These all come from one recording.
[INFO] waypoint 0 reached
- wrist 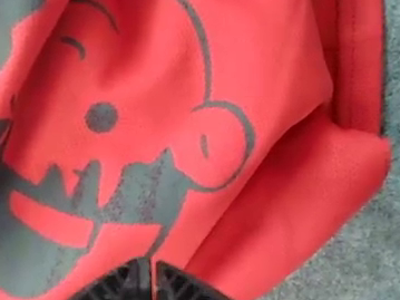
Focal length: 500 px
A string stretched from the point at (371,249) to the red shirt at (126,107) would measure 5 inches.
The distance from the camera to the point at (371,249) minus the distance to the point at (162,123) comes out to 2 inches.
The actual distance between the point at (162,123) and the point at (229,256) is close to 2 inches.
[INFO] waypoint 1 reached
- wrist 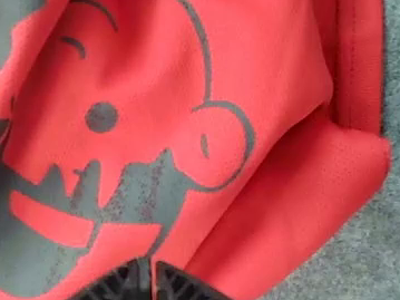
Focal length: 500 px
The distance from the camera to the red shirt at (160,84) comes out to 6 inches.
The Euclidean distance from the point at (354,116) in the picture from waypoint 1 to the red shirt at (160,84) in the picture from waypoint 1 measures 3 inches.
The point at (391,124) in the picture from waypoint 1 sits 8 inches from the camera.
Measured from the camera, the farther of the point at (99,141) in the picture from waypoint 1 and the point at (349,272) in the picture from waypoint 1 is the point at (349,272) in the picture from waypoint 1.
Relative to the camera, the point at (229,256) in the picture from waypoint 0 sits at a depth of 6 inches.
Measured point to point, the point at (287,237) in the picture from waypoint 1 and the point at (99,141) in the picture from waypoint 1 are 3 inches apart.
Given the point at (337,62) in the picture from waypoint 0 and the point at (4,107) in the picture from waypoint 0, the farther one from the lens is the point at (337,62) in the picture from waypoint 0.
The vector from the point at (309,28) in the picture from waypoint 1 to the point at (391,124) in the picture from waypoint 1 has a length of 3 inches.
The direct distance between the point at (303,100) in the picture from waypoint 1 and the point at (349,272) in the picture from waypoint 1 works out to 4 inches.
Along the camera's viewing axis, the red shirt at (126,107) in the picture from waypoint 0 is 6 inches out.
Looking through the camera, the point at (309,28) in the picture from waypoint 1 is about 6 inches away.
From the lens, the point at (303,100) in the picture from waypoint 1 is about 6 inches away.
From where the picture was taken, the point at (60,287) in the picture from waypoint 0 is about 6 inches away.
